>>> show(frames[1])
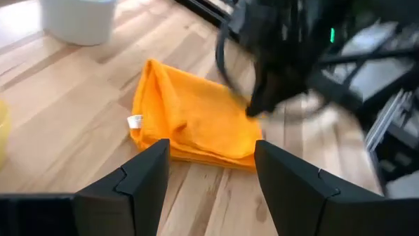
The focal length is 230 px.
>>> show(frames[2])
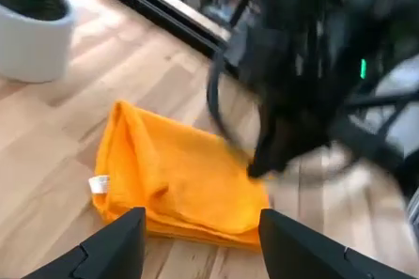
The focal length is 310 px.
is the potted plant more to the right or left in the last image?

Left.

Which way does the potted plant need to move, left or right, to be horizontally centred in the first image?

Right.

